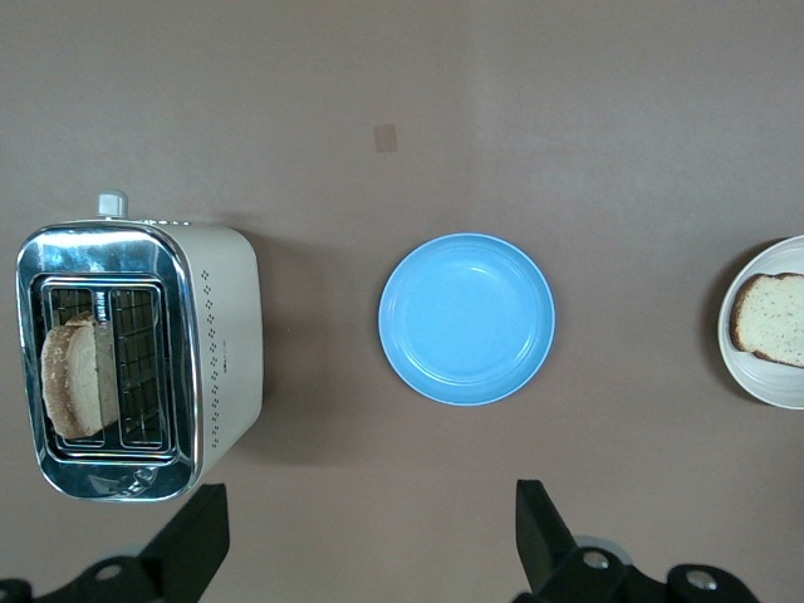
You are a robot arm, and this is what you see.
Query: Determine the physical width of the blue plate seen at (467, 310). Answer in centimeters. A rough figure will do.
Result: About 20 cm across.
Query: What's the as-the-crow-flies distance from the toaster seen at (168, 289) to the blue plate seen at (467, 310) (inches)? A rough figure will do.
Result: About 12 in apart.
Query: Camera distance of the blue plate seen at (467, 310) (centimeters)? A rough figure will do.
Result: That's 57 cm.
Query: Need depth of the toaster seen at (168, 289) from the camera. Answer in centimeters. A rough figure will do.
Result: Around 40 cm.
